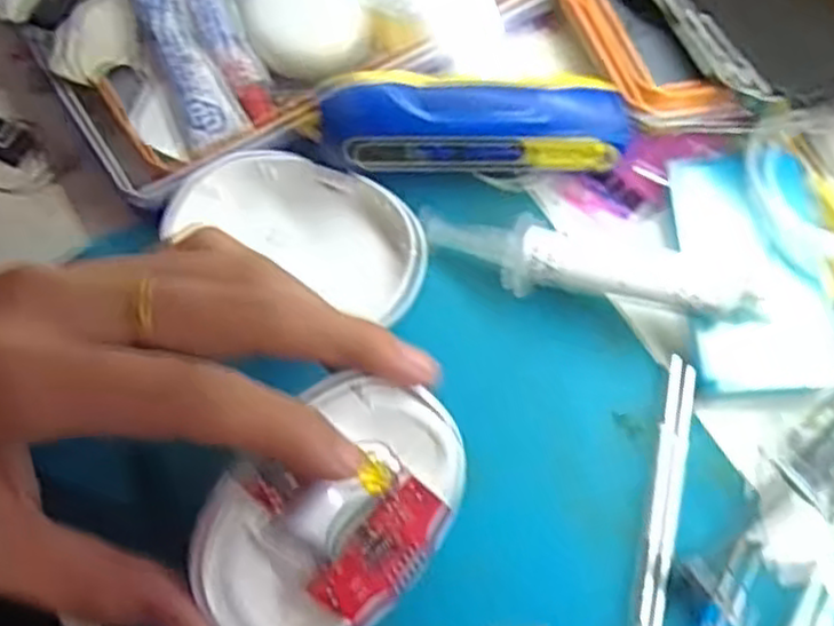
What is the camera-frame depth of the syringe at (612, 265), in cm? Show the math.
Edges: (431, 248), (754, 285)
Actual size parallel to the image plane ≈ 11.5 cm
Size in the image = √((754 − 431)² + (285 − 248)²) = 325 px
Focal length ≈ 830 px
Depth = focal length × actual size ÷ size in the image = 830 × 11.5 ÷ 325 = 29.4 cm
